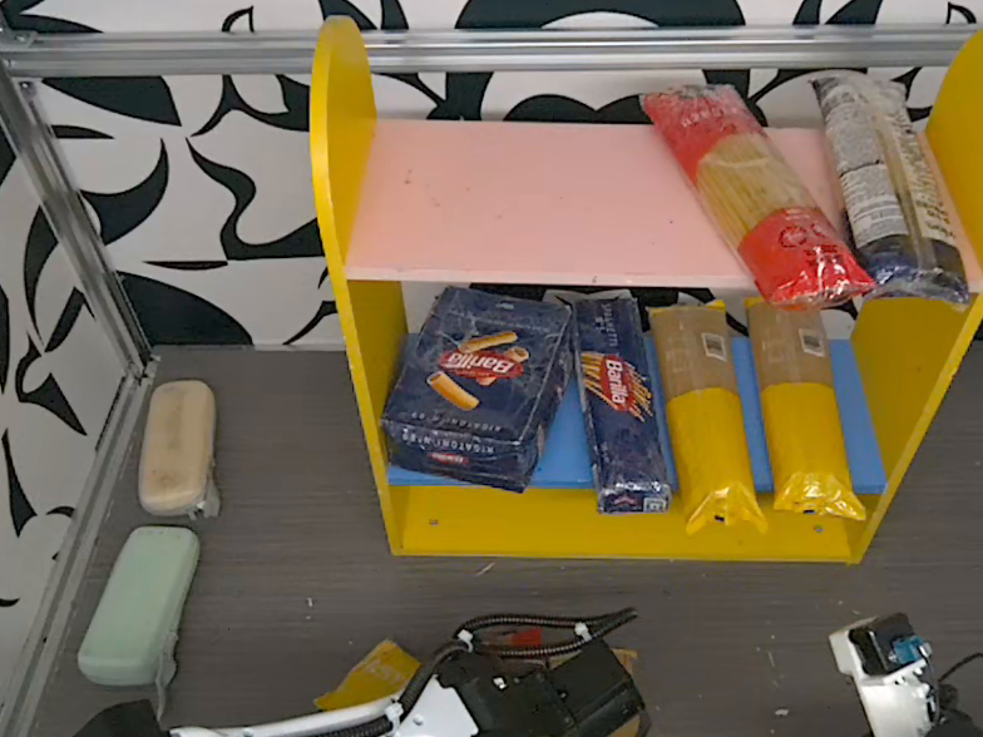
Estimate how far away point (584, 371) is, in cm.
97.4
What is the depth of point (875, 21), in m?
0.949
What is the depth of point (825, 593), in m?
1.005
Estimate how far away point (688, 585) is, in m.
1.010
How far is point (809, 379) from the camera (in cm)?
97.3
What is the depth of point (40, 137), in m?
1.016
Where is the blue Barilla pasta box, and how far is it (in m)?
(472, 370), 0.926 m
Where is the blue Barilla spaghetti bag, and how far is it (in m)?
(627, 428), 0.916 m
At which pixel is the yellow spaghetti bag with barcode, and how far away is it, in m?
(806, 415), 0.949 m
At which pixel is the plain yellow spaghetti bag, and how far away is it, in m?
(690, 340), 1.007 m
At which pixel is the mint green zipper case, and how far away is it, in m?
(131, 639), 0.930 m
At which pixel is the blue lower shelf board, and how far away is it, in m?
(846, 366), 1.009 m
